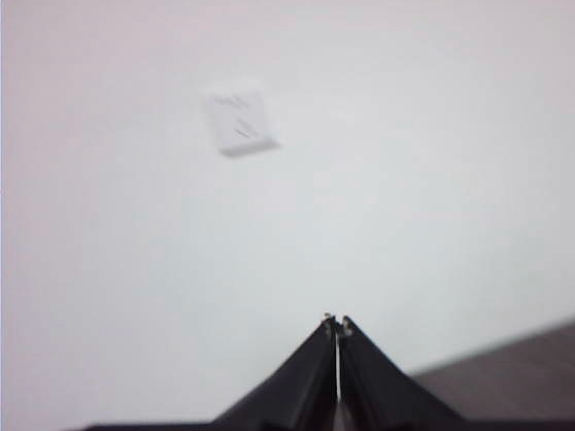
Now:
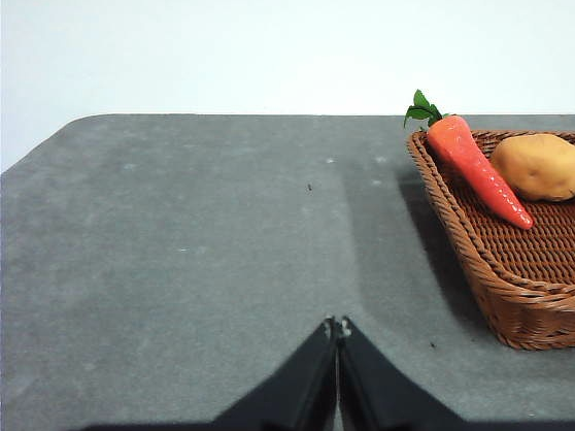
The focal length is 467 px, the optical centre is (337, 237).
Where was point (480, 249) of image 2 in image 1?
out of view
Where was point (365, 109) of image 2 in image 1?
hidden
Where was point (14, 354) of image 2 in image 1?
out of view
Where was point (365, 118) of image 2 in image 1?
hidden
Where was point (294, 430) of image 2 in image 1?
on the gripper
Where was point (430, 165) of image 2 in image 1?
out of view
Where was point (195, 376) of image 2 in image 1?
out of view
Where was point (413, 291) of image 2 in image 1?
out of view
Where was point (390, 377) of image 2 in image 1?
on the gripper
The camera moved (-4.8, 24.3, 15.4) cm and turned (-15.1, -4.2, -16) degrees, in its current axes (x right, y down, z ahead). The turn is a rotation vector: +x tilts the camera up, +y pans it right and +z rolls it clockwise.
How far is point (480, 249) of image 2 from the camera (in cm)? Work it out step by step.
Same point in image 1: out of view, so can't triangulate
Estimated depth ≈ 29.2 cm
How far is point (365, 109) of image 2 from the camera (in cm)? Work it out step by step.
Same point in image 1: hidden, so can't triangulate
Estimated depth ≈ 74.2 cm
